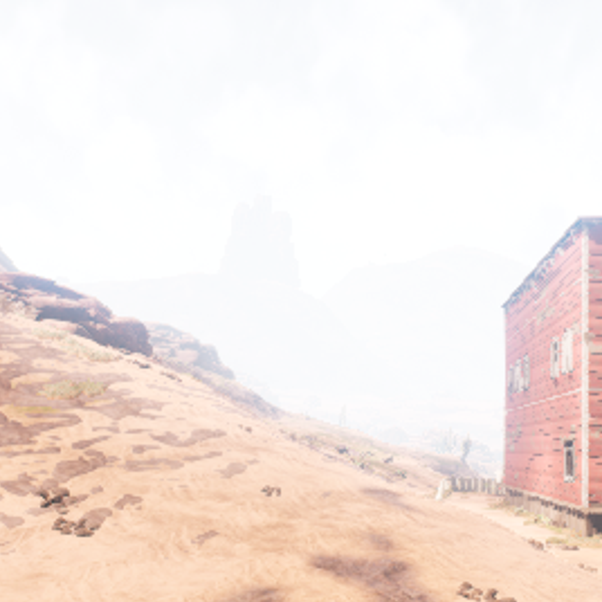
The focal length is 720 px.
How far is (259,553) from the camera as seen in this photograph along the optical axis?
1011 cm

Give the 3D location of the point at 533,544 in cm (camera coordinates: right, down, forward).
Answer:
(456, 477, 1329)

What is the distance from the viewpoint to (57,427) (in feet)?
45.8

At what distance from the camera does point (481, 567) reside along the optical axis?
10.5 metres

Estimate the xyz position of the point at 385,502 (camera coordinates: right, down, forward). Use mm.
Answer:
(1649, 3821, 13259)

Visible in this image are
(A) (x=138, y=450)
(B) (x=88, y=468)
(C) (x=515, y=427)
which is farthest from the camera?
(C) (x=515, y=427)

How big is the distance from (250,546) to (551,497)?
20.8 meters

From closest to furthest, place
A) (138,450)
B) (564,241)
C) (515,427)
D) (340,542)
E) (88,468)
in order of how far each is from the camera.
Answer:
1. (340,542)
2. (88,468)
3. (138,450)
4. (564,241)
5. (515,427)

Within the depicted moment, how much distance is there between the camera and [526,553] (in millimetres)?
11813

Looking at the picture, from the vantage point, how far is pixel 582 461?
2339 centimetres

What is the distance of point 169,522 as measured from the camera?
10.9 m

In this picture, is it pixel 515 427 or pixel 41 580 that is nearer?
pixel 41 580

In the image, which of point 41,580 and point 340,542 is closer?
point 41,580

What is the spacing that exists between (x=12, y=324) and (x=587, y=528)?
18637 mm

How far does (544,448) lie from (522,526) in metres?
4.53

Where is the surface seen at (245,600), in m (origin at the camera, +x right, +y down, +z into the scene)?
(-0.61, 3.64, 8.65)

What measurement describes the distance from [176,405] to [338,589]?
7927 millimetres

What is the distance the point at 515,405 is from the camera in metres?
36.2

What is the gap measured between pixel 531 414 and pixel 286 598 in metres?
26.0

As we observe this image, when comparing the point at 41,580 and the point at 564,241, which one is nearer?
the point at 41,580

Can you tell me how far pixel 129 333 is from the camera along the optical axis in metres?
32.7

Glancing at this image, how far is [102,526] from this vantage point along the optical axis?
10650mm

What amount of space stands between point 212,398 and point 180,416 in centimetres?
278
